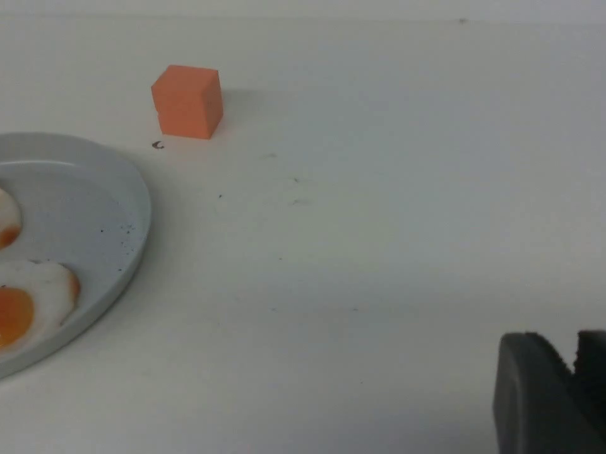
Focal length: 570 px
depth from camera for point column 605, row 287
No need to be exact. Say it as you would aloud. Two hundred ninety-three millimetres
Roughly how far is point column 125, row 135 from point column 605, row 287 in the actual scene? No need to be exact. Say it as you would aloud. Three hundred fifteen millimetres
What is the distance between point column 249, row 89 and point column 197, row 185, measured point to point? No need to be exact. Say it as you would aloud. One hundred eighteen millimetres
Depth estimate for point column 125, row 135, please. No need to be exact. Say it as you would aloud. Four hundred three millimetres
